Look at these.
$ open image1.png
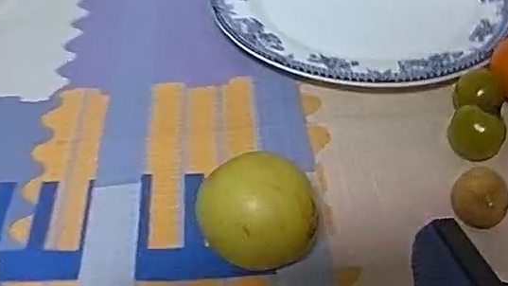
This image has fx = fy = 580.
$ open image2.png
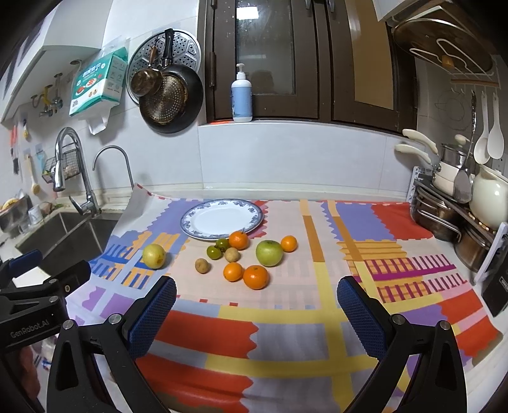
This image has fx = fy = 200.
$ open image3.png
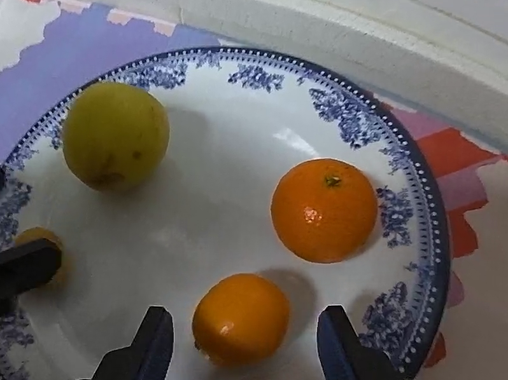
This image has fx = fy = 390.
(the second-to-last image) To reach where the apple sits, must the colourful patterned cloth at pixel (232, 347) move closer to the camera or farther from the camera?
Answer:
Farther
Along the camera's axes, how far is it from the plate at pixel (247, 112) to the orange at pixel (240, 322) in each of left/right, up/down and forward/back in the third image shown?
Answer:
Left 0.1 in, then down 3.4 in, then back 3.0 in
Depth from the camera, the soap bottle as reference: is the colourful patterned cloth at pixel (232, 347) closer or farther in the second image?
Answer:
Closer
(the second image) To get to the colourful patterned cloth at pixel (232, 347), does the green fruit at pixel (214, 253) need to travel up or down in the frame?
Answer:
Down
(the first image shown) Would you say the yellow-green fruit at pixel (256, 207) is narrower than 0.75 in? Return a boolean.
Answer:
False
